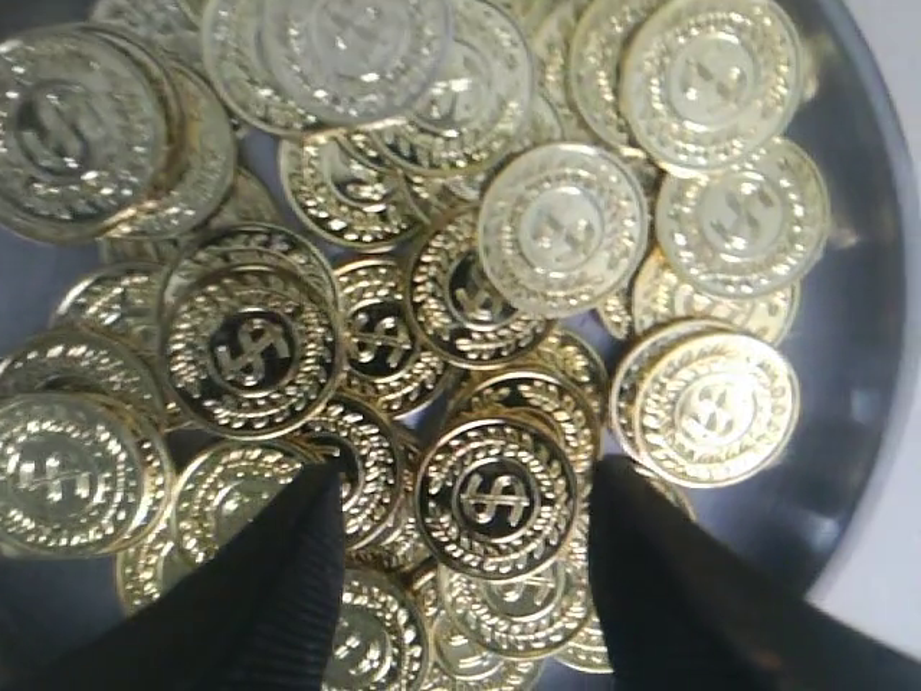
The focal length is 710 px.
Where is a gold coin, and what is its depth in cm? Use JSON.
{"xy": [717, 402], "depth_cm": 14.7}
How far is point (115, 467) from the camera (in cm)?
13.7
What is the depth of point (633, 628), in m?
0.10
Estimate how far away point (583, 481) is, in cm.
14.8
